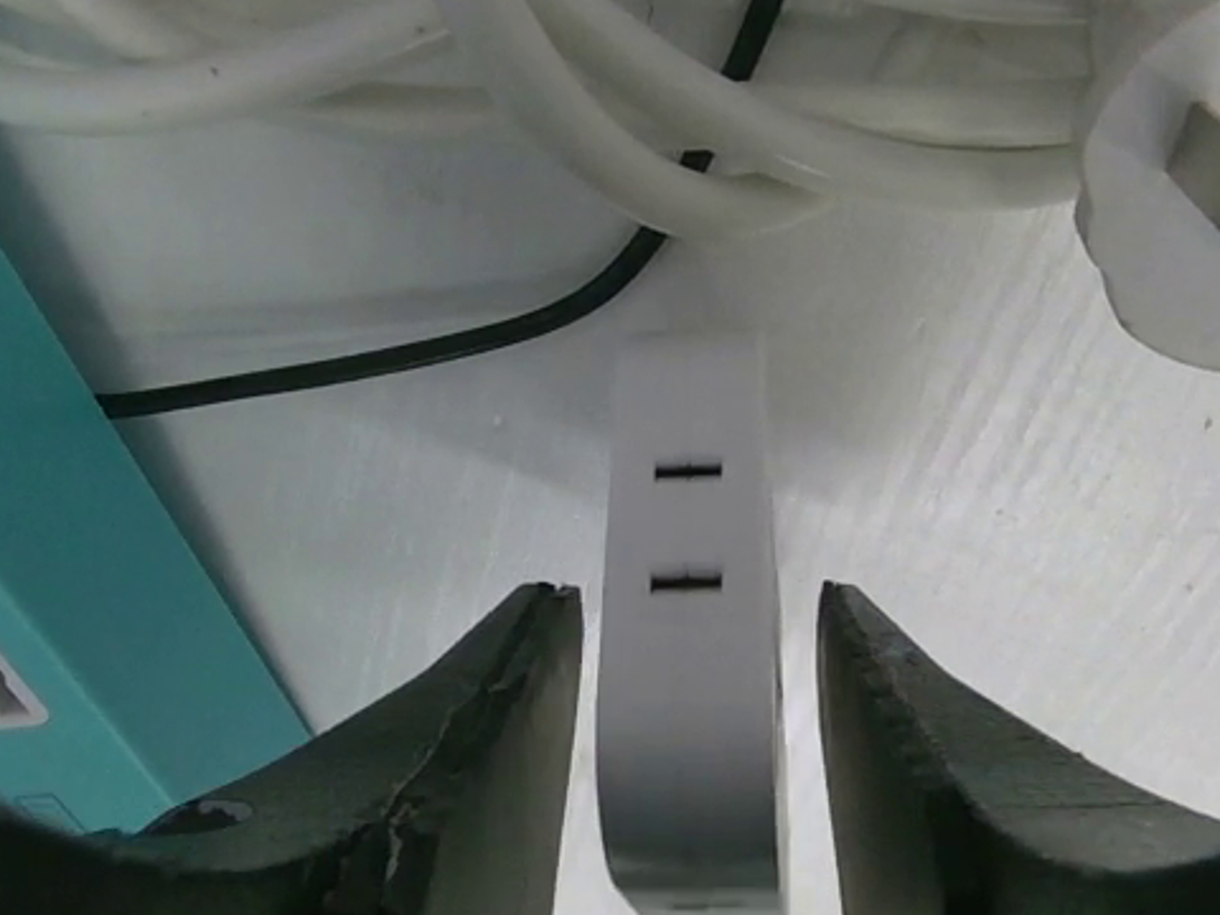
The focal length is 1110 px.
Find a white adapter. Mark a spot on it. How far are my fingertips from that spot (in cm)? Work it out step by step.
Where the fingertips would meet: at (699, 607), depth ≈ 14.9 cm
White adapter: at (690, 486), depth ≈ 12.8 cm
Ahead = object depth - fingertip depth = 12.8 - 14.9 = -2.1 cm
Right of the fingertips ≈ -0.1 cm
Down from the fingertips ≈ -1.7 cm
Straight-line distance = sqrt(ahead^2 + right^2 + down^2) = sqrt((-2.1)^2 + (-0.1)^2 + (-1.7)^2) = 2.7 cm
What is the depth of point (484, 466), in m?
0.170
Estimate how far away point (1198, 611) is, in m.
0.174
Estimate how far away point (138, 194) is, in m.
0.151
